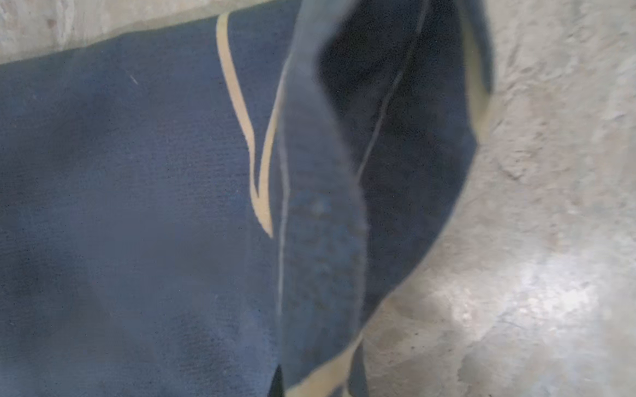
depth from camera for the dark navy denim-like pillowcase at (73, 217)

~17.1cm

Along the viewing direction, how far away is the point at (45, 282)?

~18.3cm

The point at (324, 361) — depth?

~8.8cm

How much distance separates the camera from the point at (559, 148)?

~11.7cm

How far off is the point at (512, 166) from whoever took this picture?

~12.2cm

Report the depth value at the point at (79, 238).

~17.2cm

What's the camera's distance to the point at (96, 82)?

~15.4cm

